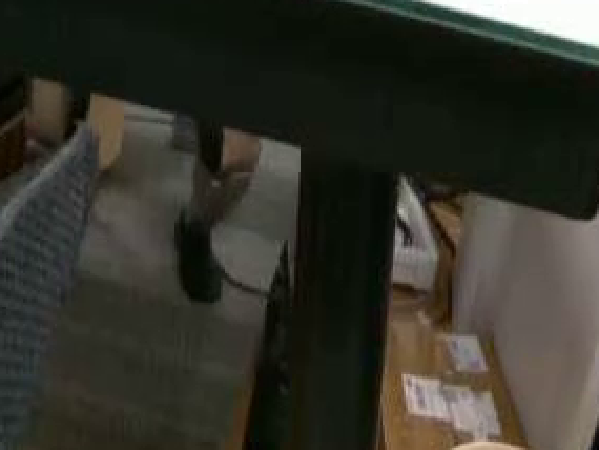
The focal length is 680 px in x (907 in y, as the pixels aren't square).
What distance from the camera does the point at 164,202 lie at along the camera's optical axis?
4.867 ft

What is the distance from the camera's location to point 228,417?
1.066 m

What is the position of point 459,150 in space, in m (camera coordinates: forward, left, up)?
(0.213, -0.051, 0.018)

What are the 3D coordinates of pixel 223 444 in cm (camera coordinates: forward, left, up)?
(103.0, 11.0, -23.9)

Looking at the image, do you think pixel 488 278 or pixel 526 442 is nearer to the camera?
pixel 526 442

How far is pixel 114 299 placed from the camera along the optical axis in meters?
1.220

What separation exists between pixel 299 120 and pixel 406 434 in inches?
31.70

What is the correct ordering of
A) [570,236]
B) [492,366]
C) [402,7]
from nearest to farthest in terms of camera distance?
[402,7]
[570,236]
[492,366]

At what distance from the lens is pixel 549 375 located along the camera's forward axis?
94.5 cm

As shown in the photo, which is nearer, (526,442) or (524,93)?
(524,93)

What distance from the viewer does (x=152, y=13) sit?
0.683 feet

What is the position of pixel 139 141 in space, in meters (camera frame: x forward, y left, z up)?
(1.671, 0.389, 0.156)

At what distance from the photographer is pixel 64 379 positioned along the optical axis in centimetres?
106.7

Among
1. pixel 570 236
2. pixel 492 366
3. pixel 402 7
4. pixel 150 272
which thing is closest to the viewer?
pixel 402 7

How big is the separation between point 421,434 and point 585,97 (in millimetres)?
816

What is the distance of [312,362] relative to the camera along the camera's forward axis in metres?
0.310

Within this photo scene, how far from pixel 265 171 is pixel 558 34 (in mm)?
1491

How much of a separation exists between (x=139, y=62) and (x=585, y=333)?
0.774 metres

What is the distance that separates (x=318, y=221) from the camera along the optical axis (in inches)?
11.44

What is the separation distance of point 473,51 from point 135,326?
1.049m

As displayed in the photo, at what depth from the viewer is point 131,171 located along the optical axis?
1.559 meters

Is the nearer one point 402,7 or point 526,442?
point 402,7

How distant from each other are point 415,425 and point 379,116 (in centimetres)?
81.8
